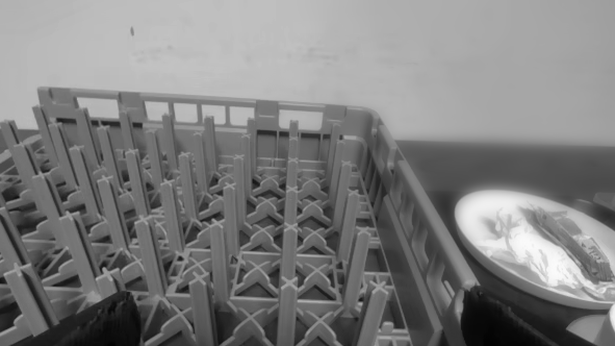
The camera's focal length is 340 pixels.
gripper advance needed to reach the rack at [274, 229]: 9.0in.
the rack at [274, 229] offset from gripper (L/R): 0.9in left.
